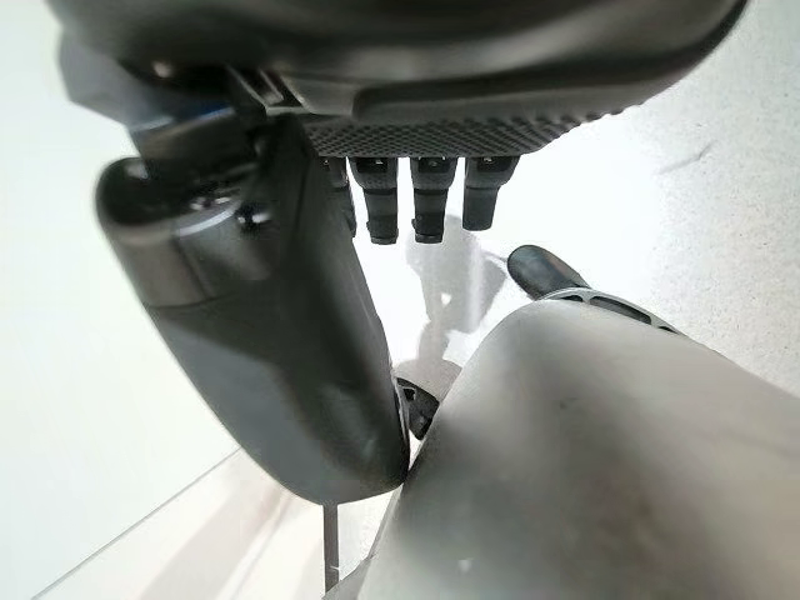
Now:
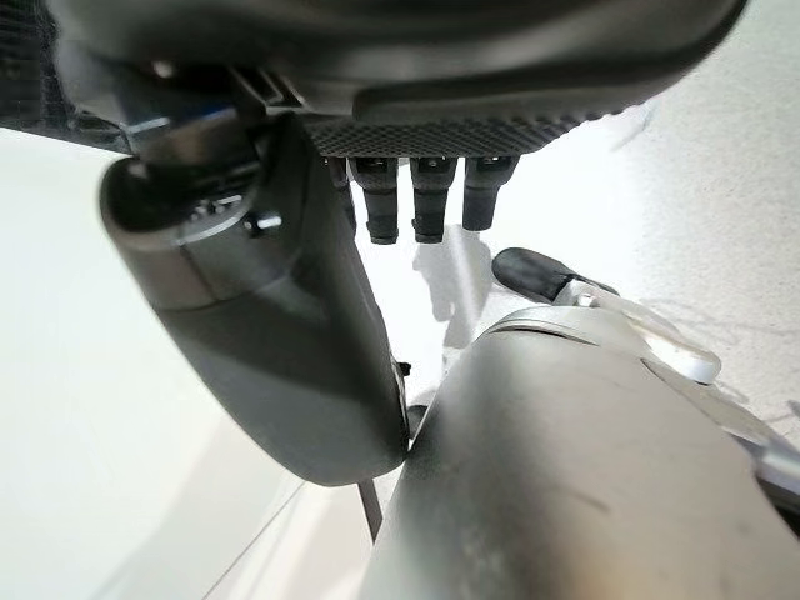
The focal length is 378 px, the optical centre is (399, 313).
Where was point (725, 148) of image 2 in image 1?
[769, 199]
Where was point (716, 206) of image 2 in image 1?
[743, 256]
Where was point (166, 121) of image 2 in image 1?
on the gripper
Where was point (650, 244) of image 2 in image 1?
[668, 277]
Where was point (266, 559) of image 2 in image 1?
[219, 493]
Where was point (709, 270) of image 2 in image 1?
[717, 317]
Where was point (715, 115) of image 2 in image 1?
[769, 164]
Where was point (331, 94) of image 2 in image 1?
on the gripper
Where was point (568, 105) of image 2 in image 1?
on the gripper
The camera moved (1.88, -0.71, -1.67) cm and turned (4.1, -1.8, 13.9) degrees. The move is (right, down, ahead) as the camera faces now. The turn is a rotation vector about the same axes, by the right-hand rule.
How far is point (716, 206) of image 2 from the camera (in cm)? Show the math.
Same point in image 1: (743, 256)
Lens distortion: small
Corrected for the turn = (743, 256) rotated by (-4.1, 1.8, -13.9) degrees = (738, 199)
Parallax in x = 738 - 716 = 22 px
Pixels from centre = 738 - 399 = 339 px
Depth = (focal length * move right - pixels from centre * move ahead) / parallax = (378 * 1.88 - 339 * (-1.67)) / 22 = (710.64 - (-566.13)) / 22 = 1276.77 / 22 = 58.0 cm
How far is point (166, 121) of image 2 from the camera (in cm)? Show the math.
Same point in image 1: it moves with the camera, so can't triangulate
Estimated depth: about 4.6 cm
